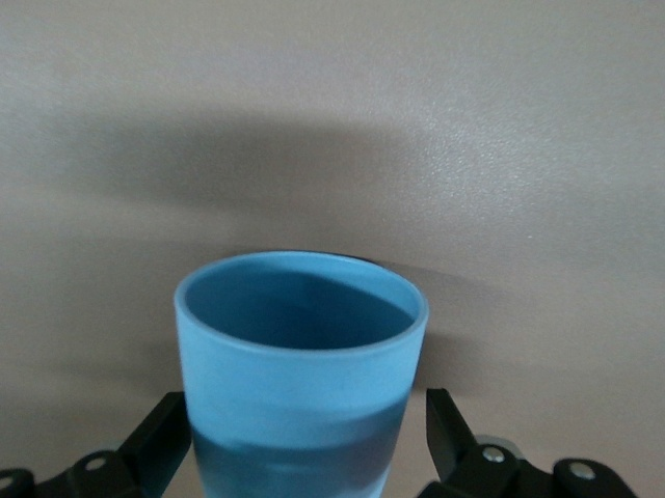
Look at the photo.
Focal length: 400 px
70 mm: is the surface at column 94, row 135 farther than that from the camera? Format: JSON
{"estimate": true}
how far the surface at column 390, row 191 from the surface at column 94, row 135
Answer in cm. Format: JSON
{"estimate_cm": 11.8}
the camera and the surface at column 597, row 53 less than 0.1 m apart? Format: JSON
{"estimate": false}
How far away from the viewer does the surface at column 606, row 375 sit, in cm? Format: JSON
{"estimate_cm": 16.8}
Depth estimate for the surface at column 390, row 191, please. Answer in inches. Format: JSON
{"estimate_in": 6.1}
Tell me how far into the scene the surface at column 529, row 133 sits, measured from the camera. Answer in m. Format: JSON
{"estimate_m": 0.149}
